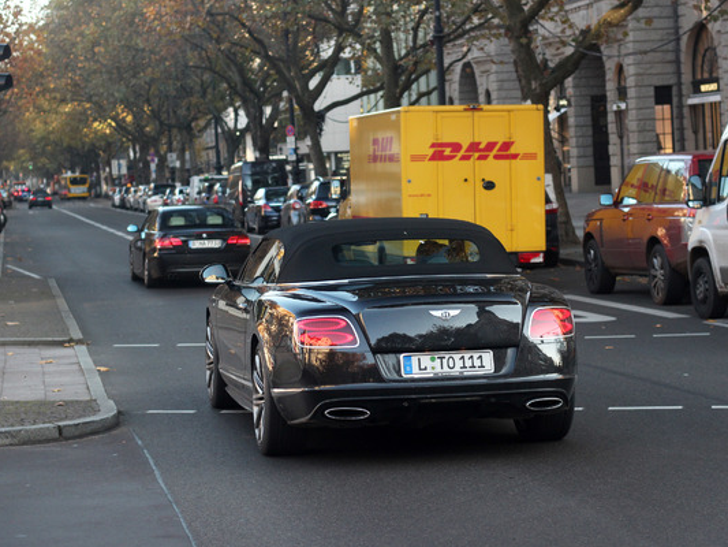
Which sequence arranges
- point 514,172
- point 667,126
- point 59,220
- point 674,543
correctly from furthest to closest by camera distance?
point 59,220
point 667,126
point 514,172
point 674,543

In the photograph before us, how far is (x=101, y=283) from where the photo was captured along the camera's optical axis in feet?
87.4

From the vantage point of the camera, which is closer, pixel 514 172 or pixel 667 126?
pixel 514 172

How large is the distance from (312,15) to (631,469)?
110 feet

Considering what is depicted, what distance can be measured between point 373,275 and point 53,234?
43682 millimetres

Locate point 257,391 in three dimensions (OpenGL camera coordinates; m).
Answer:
(-0.63, -0.70, -9.08)

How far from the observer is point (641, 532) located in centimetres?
659

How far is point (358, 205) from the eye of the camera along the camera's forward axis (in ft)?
83.5

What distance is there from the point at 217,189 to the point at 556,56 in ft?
48.9

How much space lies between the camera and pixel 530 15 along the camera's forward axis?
2843 centimetres

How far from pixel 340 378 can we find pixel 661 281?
10858 mm

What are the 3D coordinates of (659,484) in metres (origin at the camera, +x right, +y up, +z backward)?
(1.48, -1.06, -7.67)

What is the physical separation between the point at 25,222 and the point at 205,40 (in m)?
15.2

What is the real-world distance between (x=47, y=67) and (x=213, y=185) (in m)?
12.2

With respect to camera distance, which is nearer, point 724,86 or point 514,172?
point 514,172

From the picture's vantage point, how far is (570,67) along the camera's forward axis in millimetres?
29421

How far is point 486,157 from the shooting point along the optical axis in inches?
861

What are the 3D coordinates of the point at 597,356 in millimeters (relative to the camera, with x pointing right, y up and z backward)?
(2081, -736, -13623)

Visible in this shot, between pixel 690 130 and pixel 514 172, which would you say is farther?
pixel 690 130

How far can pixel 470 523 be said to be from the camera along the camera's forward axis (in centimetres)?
690

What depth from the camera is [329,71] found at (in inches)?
2064

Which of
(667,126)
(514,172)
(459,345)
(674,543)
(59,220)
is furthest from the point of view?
(59,220)

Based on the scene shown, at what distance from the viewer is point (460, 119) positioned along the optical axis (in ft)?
71.2
